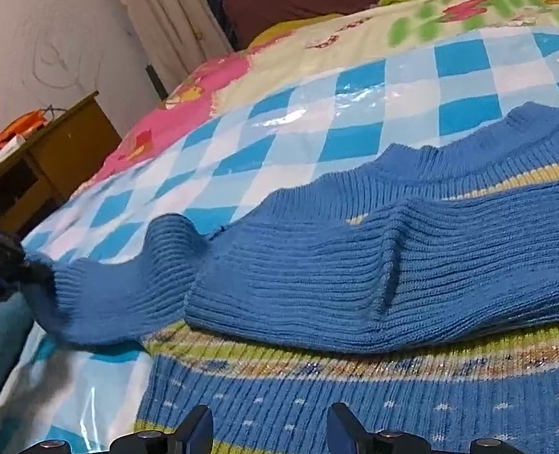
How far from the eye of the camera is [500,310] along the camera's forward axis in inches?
5.90

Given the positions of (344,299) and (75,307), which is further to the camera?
(75,307)

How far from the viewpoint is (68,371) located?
0.903 ft

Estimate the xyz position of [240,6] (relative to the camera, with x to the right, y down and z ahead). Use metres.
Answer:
(-0.189, -1.141, 2.084)

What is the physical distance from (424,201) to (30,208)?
4.162ft

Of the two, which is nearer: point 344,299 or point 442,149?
point 344,299

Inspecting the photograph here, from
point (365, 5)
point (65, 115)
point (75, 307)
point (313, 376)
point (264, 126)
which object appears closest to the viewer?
point (313, 376)

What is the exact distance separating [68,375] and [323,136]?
0.301 m

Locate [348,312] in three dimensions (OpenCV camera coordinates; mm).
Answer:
(30, 37, 189)

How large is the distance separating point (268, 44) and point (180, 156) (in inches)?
26.05

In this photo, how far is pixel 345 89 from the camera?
0.452 m

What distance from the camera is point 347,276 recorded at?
207 millimetres

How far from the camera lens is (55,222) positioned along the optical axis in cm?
67.8

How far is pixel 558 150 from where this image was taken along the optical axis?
219 millimetres

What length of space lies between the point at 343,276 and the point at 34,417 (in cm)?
23.1

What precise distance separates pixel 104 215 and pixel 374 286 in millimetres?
442

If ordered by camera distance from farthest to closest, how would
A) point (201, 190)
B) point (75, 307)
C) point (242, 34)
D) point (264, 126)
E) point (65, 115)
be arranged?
1. point (242, 34)
2. point (65, 115)
3. point (264, 126)
4. point (201, 190)
5. point (75, 307)

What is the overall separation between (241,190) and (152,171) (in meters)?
0.217

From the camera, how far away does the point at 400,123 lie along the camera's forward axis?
0.377 meters

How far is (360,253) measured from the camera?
0.710 ft

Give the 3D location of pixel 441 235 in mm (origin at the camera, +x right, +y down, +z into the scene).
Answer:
(80, 2, 210)

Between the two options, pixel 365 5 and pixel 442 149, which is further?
pixel 365 5

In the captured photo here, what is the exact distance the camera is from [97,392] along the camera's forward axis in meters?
0.243
